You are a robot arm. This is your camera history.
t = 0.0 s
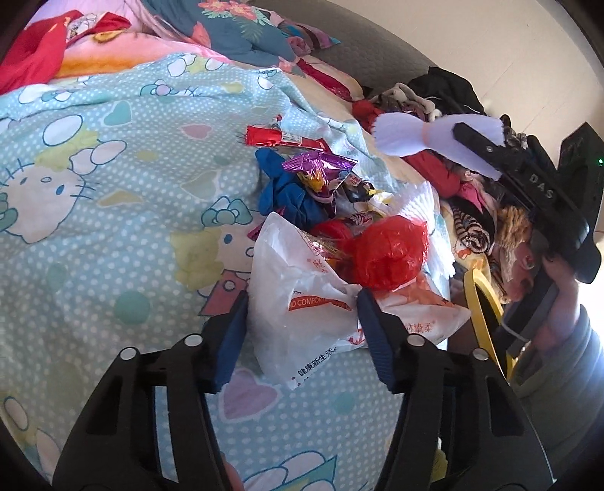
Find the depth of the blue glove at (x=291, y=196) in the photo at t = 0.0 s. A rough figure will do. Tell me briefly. Roughly 18 cm from the viewpoint.
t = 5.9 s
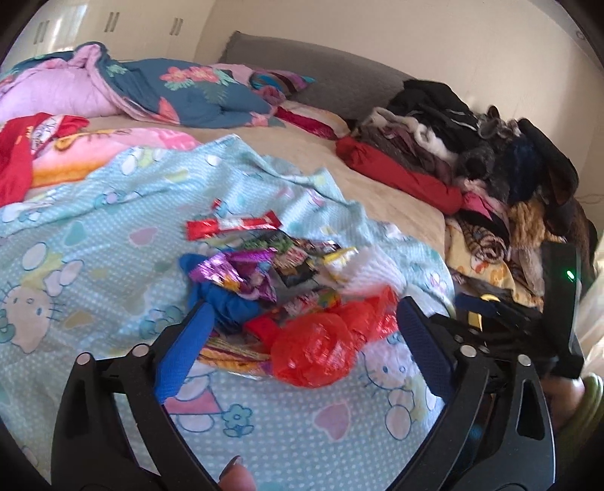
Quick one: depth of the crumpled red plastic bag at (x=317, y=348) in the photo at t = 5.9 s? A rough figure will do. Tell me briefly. Maybe 12 cm.
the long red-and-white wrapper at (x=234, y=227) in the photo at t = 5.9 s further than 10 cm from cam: yes
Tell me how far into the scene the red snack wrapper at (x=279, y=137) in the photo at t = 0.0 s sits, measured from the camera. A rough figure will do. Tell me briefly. 23 cm or so.
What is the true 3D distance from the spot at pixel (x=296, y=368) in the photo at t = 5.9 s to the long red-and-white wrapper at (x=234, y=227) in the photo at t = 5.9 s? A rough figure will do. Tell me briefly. 17 cm or so.
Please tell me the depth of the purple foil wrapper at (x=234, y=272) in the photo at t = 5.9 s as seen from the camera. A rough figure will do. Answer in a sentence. That's 16 cm.
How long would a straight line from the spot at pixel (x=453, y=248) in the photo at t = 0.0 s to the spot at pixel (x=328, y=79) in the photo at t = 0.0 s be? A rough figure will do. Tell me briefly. About 105 cm.
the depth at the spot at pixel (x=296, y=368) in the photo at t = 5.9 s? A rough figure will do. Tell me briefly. About 12 cm.
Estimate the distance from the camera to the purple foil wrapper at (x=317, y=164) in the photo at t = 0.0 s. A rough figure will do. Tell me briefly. Somewhere near 17 cm.
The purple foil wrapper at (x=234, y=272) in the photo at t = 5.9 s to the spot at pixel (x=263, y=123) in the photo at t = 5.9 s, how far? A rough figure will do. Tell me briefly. approx 88 cm
